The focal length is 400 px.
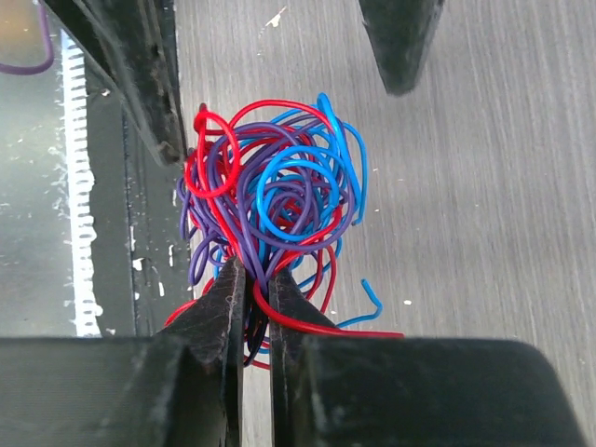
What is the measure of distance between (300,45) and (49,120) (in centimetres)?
27.0

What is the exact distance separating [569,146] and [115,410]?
38.1 centimetres

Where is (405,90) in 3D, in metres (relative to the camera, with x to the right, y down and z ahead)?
(0.041, -0.051, 0.158)

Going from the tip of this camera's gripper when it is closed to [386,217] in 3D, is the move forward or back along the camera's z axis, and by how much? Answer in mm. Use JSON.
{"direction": "forward", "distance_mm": 199}

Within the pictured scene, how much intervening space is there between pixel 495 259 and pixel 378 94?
0.547ft

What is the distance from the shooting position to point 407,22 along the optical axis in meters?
0.14

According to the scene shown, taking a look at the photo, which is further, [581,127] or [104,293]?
[104,293]

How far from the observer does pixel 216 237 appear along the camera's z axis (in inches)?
5.45

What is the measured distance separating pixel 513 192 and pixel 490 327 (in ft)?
0.36

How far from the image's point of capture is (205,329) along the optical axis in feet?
0.27

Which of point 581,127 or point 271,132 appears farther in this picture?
point 581,127

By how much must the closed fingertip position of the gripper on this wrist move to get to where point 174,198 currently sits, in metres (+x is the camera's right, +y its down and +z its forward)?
(-0.104, -0.041, 0.230)

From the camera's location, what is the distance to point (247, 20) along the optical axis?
1.229 ft

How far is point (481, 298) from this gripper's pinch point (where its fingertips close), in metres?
0.25

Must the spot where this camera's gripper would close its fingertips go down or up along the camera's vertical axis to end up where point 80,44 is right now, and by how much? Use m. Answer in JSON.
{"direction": "up", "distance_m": 0.071}

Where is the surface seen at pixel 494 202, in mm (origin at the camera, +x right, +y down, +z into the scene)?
(157, -17, 335)

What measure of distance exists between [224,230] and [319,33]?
0.970ft

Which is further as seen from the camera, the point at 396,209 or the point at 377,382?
the point at 396,209

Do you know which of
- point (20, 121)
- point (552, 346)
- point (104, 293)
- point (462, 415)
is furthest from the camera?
point (20, 121)

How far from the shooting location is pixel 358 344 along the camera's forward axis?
3.5 centimetres

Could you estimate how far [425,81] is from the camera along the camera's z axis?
0.35 metres

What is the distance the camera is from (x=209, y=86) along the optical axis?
378mm

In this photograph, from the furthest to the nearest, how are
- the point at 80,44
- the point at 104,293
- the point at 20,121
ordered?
the point at 20,121, the point at 104,293, the point at 80,44

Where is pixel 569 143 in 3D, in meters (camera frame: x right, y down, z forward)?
(0.211, -0.062, 0.328)

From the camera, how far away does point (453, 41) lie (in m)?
0.34

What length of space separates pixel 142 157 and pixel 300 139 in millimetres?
293

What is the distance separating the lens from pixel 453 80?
34.4cm
